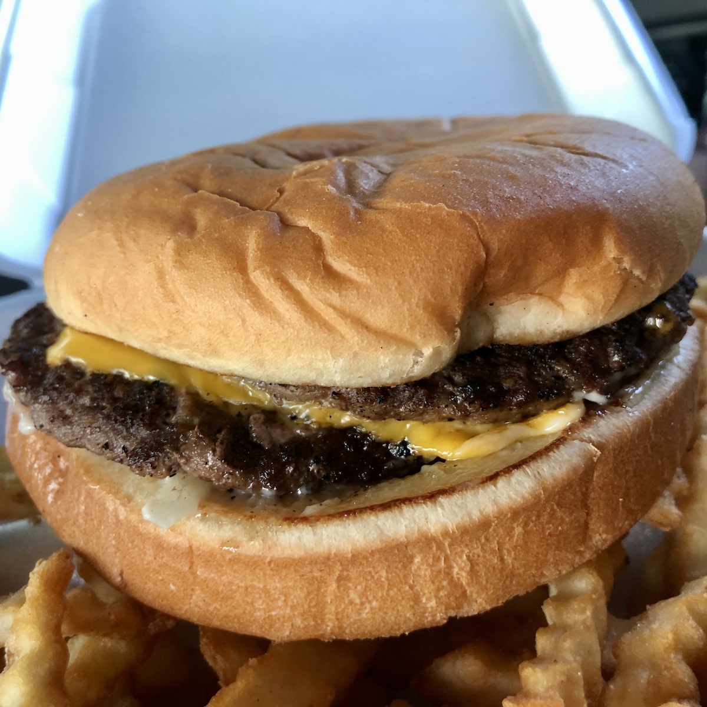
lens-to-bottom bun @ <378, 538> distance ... 0.16 meters.
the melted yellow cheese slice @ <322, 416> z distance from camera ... 0.17 meters.
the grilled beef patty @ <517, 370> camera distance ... 0.17 meters.
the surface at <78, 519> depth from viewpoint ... 0.18 meters.
